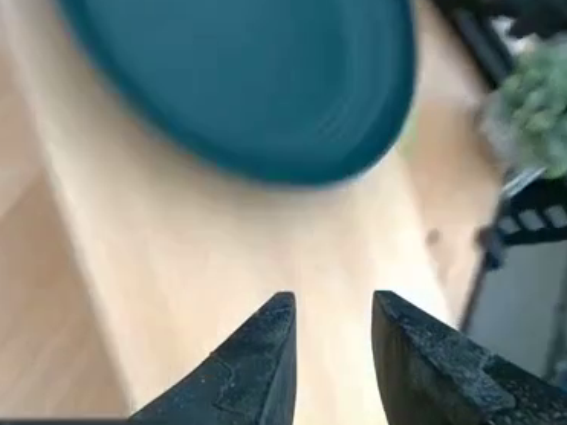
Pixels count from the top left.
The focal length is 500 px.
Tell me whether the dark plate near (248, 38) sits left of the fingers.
Yes
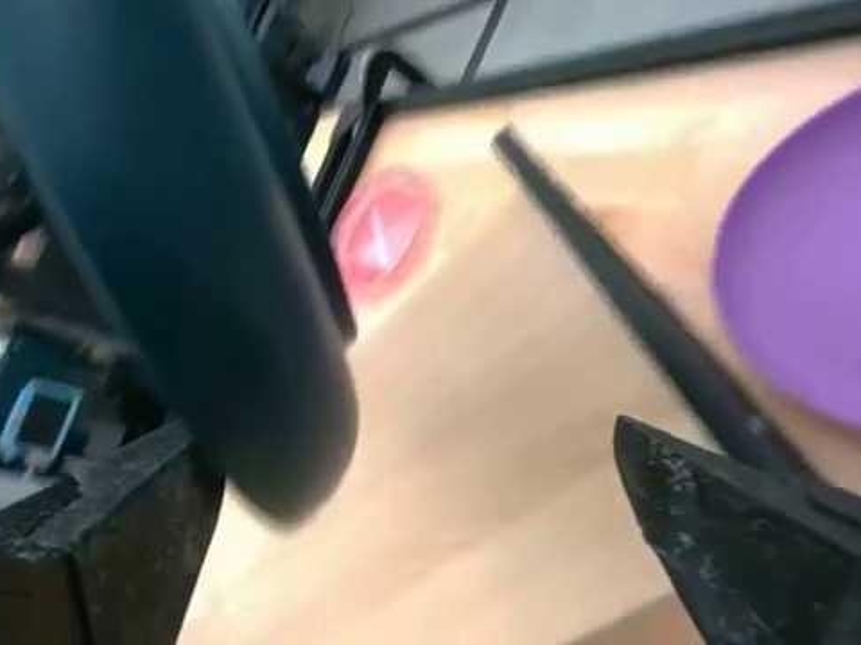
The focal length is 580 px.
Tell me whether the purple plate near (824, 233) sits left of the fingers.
No
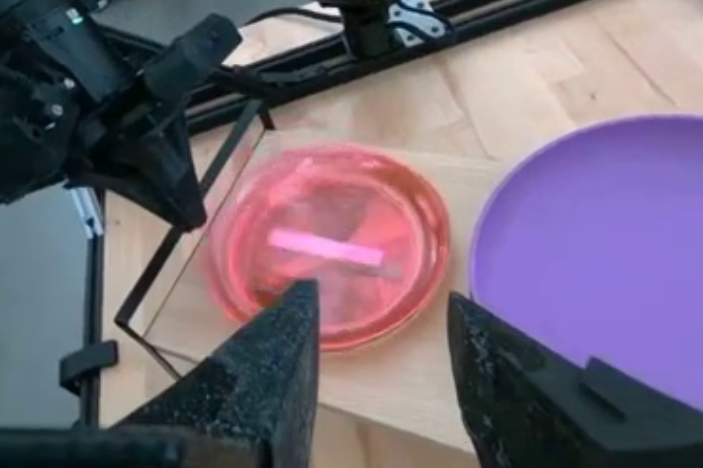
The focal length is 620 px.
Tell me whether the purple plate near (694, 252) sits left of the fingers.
No
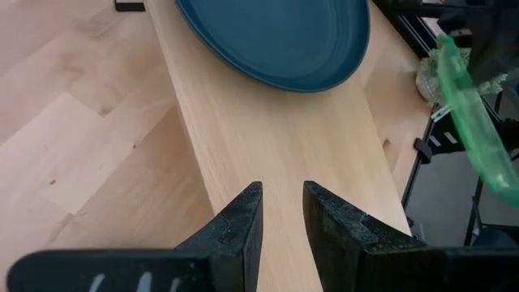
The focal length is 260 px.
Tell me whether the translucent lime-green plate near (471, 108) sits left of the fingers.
No
